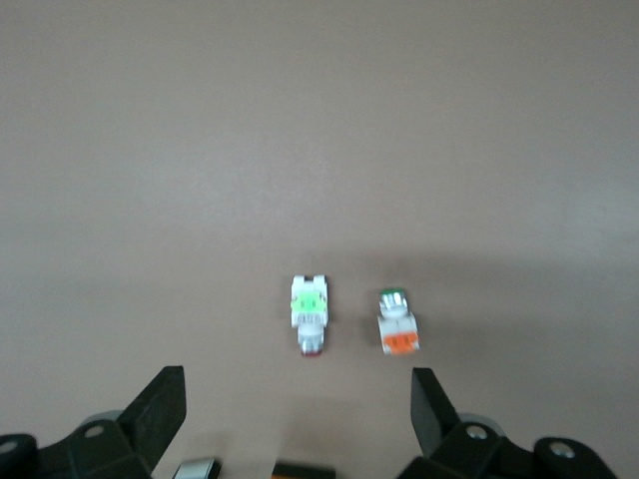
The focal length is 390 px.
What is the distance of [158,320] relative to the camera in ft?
1.449

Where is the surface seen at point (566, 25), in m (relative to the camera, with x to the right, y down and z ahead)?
(0.250, -0.224, 0.394)

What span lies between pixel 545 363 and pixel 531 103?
27.5 centimetres

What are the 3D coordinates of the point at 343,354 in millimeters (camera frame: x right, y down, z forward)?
(23, 122, 427)

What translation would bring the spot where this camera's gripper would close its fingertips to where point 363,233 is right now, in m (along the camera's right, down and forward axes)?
(0.055, -0.074, 0.255)

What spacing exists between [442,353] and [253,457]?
0.246m

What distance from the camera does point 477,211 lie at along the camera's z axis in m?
0.408

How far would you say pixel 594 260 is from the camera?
1.316 ft

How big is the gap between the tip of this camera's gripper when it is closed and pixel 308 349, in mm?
247

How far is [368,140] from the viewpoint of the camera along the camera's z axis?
1.359 feet

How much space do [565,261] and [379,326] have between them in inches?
8.17

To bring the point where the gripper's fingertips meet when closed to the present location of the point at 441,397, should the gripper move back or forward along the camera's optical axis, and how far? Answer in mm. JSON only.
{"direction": "back", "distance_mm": 40}

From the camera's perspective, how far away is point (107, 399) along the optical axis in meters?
0.451

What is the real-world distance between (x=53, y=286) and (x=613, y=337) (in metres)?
0.625

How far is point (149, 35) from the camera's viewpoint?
1.404 feet

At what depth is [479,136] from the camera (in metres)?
0.405

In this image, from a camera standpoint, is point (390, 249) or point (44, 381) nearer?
point (390, 249)

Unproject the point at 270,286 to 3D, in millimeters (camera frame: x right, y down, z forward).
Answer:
(-58, 48, 430)

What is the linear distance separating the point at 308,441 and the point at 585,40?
0.519m

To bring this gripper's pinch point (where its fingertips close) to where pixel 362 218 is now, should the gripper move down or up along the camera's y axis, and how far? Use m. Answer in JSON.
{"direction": "up", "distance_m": 0.090}

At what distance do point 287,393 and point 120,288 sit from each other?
226 mm

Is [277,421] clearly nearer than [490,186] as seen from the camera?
No

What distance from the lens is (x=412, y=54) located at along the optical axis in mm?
407

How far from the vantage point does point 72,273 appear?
0.447 m
